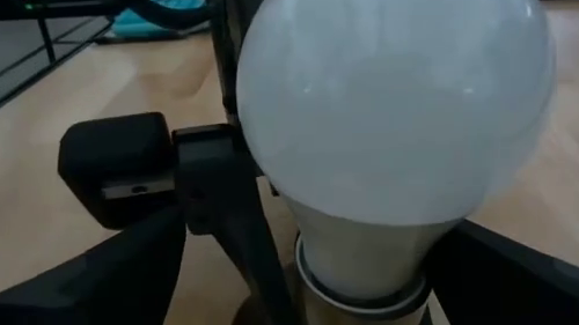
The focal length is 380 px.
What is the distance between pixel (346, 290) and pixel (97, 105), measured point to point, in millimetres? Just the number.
344
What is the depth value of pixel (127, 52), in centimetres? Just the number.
47.2
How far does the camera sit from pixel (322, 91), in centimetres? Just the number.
6.4
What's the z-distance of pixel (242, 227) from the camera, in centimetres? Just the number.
13.8
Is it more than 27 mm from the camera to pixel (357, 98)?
yes
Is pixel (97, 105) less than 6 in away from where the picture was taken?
no
